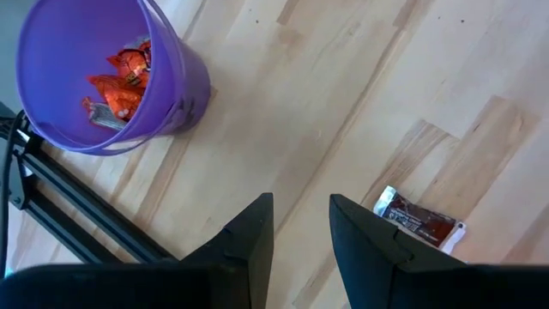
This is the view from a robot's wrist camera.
hey which is further back, point column 389, row 258 or the purple cup seen at column 104, row 78 -> The purple cup seen at column 104, row 78
Depth reading at the dark red candy seen at column 420, row 224, in millimeters? A rough figure will do. -> 260mm
Distance from camera to point column 396, row 105: does it exceed 500mm? Write 1 for yes and 0 for no. -> 0
Q: distance between the dark red candy seen at column 420, row 224 and point column 418, row 66, in millimeters? A rough figure will do. -> 150mm
depth of point column 418, row 66
I need it in millimeters. A rough figure will do. -> 264mm
